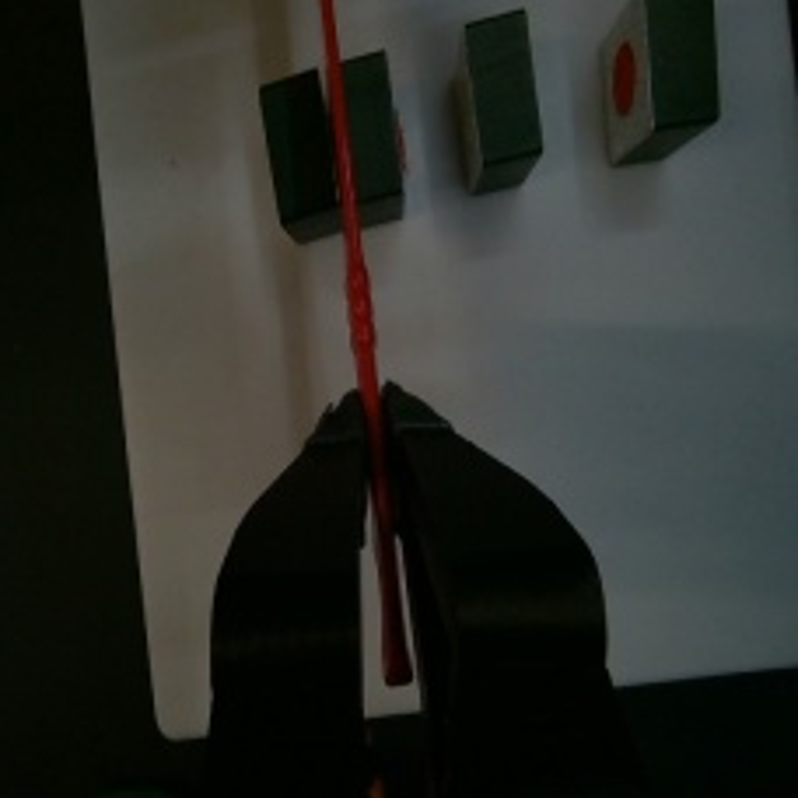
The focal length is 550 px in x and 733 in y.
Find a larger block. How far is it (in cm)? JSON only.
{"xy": [659, 61], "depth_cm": 17.0}
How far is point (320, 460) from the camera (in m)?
0.10
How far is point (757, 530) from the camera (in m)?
0.20
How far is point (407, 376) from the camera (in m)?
0.21
